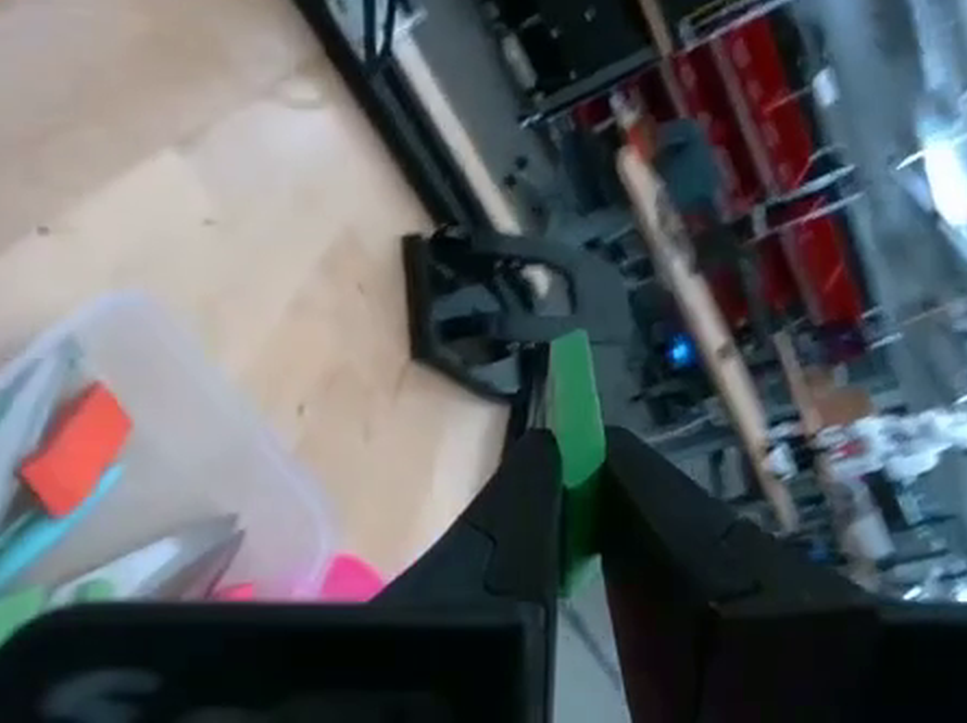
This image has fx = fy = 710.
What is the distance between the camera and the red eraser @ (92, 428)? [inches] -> 9.1
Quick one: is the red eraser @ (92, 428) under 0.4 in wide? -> No.
